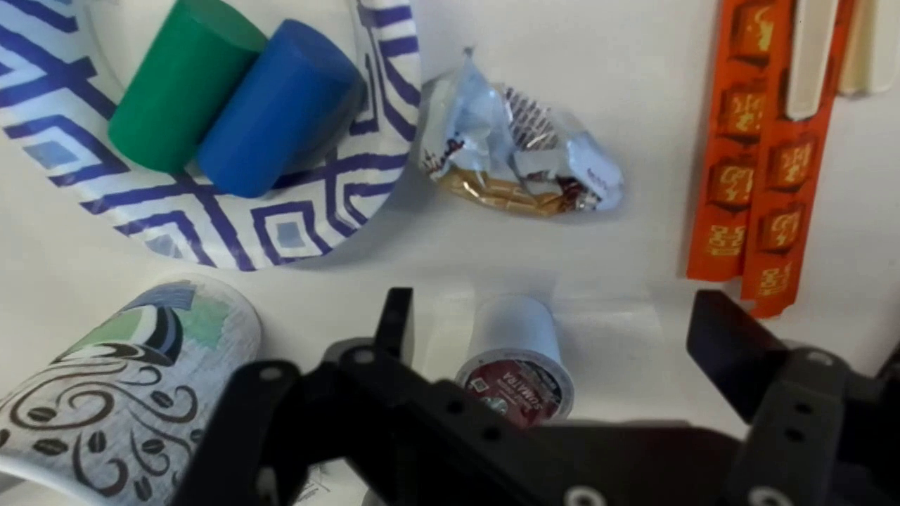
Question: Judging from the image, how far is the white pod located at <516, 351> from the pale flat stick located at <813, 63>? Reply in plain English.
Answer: The Euclidean distance from the white pod to the pale flat stick measures 13.7 centimeters.

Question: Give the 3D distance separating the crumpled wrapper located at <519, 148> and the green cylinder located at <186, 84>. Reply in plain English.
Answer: The straight-line distance between the crumpled wrapper and the green cylinder located at <186, 84> is 11.6 centimeters.

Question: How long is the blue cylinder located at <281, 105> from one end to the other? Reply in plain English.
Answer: End to end, the blue cylinder located at <281, 105> spans about 6.6 centimeters.

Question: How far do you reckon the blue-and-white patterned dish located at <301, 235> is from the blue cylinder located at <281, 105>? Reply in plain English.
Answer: Going straight from the blue-and-white patterned dish to the blue cylinder located at <281, 105> covers 4.7 centimeters.

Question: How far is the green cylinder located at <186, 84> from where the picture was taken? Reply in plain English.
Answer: The green cylinder located at <186, 84> sits 17.6 centimeters from the camera.

